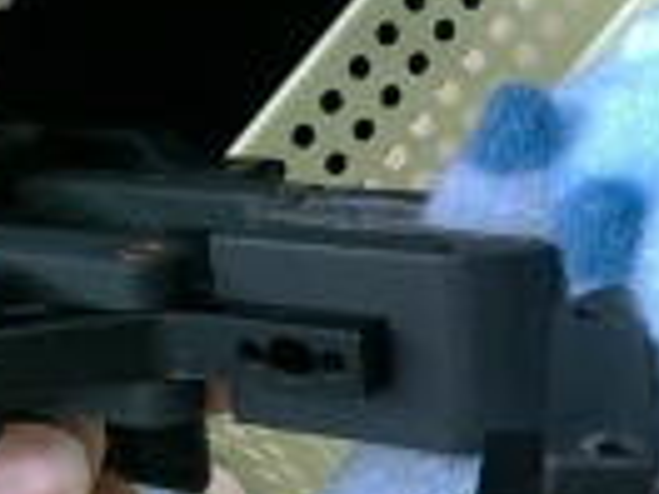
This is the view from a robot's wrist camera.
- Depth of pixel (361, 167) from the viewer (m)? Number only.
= 0.384
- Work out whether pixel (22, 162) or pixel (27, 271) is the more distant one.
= pixel (22, 162)
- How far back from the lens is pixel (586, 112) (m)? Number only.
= 0.141
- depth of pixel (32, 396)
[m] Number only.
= 0.135
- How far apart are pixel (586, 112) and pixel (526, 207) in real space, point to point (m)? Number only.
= 0.017
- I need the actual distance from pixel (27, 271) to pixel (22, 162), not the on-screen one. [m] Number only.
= 0.049
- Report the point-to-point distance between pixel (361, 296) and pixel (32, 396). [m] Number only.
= 0.041
